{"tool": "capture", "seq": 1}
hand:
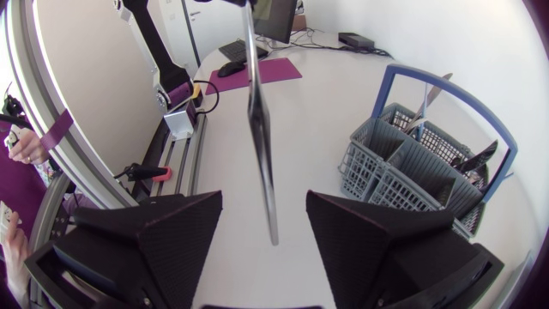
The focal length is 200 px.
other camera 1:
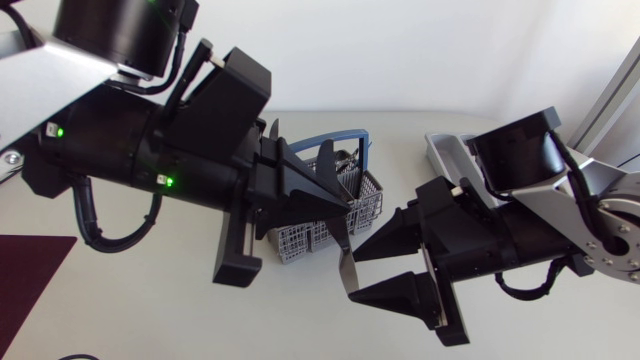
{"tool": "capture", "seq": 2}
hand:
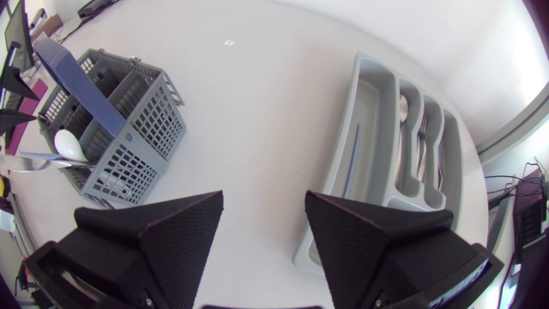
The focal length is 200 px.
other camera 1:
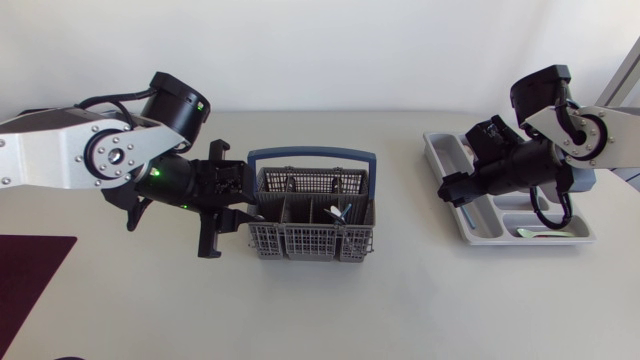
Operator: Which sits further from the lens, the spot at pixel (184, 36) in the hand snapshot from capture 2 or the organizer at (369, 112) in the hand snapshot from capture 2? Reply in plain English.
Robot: The spot at pixel (184, 36) in the hand snapshot from capture 2.
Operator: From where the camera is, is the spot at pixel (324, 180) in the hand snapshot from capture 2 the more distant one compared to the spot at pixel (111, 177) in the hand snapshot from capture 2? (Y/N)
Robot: Y
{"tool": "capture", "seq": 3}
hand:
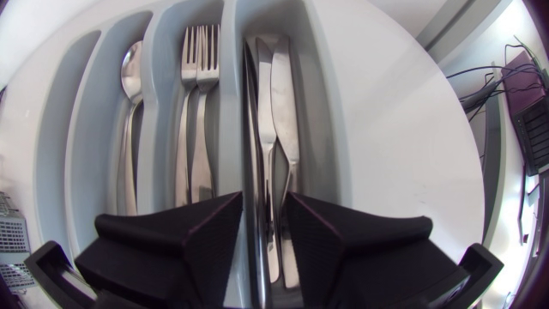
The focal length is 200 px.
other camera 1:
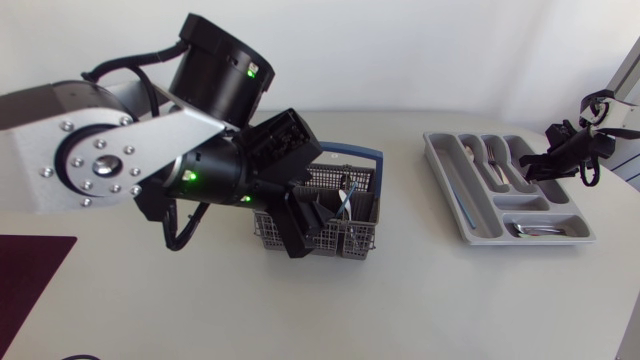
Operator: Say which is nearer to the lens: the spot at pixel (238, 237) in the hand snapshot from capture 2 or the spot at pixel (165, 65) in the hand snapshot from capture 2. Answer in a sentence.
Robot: It looks like the spot at pixel (238, 237) in the hand snapshot from capture 2 is nearer.
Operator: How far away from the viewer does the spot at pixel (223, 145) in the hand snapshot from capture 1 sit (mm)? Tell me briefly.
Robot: About 442 mm from the camera.
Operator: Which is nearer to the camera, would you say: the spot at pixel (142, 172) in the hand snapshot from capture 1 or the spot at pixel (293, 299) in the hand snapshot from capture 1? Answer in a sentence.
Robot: The spot at pixel (293, 299) in the hand snapshot from capture 1 is nearer the lens.
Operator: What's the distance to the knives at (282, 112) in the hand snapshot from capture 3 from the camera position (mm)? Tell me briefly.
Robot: Depth: 153 mm.
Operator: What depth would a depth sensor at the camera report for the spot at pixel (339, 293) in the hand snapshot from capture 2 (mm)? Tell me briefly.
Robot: 65 mm from the camera.
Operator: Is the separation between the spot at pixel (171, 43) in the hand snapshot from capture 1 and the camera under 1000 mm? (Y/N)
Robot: N
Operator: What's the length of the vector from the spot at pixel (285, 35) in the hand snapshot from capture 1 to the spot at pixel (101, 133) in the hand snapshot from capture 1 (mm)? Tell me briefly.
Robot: Around 1472 mm, point to point.
